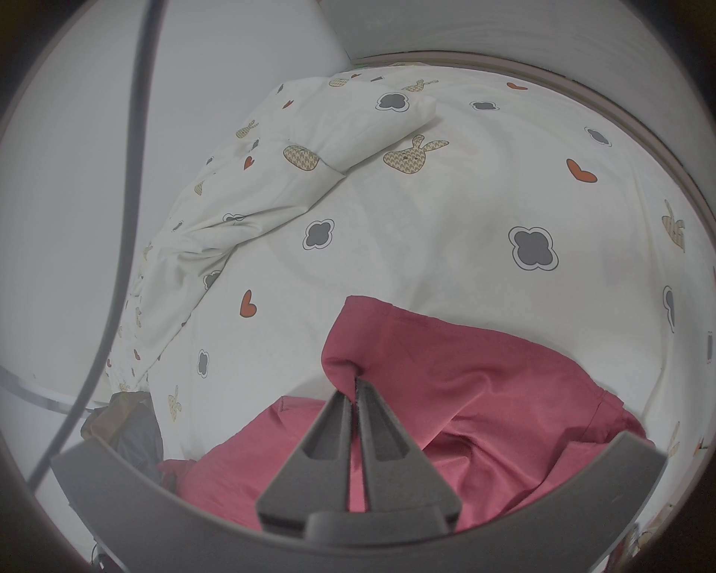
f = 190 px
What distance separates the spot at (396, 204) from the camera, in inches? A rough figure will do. Approximately 8 in
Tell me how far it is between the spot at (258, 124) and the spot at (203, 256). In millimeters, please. Approximately 490 mm
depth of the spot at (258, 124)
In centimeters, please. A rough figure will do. Approximately 45 cm
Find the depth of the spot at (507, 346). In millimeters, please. Approximately 109 mm
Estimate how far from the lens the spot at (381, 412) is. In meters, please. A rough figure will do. Approximately 0.07 m
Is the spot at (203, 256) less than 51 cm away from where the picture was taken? Yes
